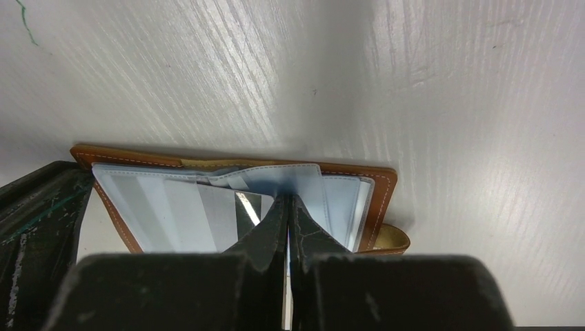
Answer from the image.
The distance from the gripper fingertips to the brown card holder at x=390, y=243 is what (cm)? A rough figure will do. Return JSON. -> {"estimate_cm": 7}
